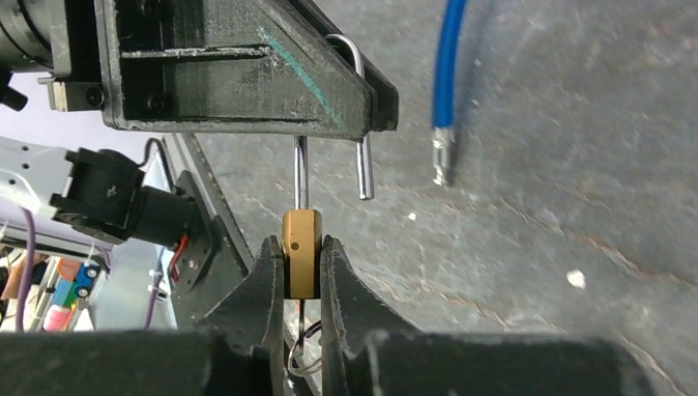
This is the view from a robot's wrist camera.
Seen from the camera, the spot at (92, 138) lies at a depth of 716 millimetres.
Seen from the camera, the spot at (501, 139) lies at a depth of 238 millimetres.
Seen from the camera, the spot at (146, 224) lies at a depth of 474 millimetres.
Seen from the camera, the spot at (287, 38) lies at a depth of 119 millimetres.
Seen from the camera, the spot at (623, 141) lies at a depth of 193 millimetres.
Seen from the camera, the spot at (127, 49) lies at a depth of 130 millimetres.
